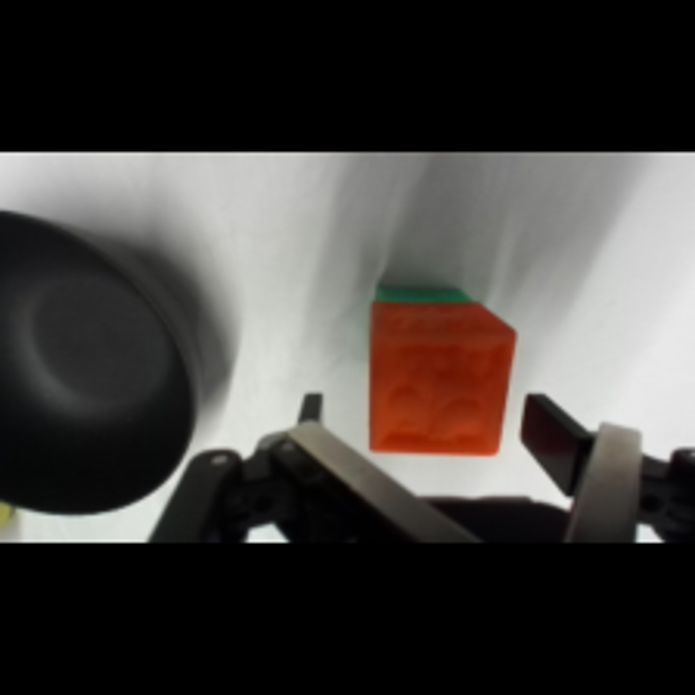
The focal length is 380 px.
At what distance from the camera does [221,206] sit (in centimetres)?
22.4

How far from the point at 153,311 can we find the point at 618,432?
0.835ft

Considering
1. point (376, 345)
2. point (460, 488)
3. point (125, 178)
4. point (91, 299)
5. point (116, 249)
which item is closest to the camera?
point (376, 345)

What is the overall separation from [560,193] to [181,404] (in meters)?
0.27

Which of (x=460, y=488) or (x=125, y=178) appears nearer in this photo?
(x=125, y=178)

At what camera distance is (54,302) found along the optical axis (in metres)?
0.25

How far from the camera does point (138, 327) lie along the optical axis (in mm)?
252

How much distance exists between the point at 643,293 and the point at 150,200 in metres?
0.31

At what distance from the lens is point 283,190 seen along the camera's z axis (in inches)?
8.69

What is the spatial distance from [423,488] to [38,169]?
0.33 m

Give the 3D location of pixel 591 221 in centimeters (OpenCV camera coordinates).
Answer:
(14.5, -7.8, 22.4)

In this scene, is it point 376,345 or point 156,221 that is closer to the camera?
point 376,345

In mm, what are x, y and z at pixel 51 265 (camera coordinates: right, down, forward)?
(-187, -55, 235)

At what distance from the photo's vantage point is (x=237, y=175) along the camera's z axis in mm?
218

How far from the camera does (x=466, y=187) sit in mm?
219

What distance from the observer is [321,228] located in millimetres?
228

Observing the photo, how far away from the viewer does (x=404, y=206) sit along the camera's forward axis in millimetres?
223

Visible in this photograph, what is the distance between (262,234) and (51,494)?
0.21 m

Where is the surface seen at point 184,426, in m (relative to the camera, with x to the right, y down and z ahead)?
(-0.100, 0.046, 0.229)

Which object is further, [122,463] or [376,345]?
[122,463]

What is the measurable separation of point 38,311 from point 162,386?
0.09m

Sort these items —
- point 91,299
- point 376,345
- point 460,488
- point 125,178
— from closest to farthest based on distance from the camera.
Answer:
point 376,345 < point 125,178 < point 91,299 < point 460,488

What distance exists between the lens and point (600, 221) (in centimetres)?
22.4
